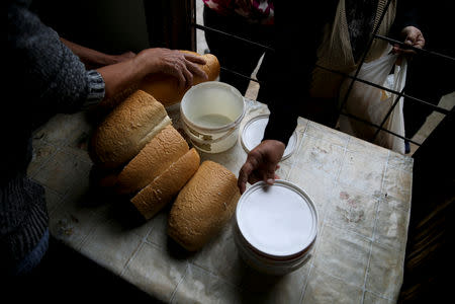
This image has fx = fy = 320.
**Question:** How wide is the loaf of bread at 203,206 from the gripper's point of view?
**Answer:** ~12.7cm

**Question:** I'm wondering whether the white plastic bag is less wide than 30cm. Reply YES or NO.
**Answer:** YES

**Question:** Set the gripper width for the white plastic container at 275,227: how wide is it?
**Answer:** ~17.8cm

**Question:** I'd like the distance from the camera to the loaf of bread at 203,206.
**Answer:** ~73.5cm

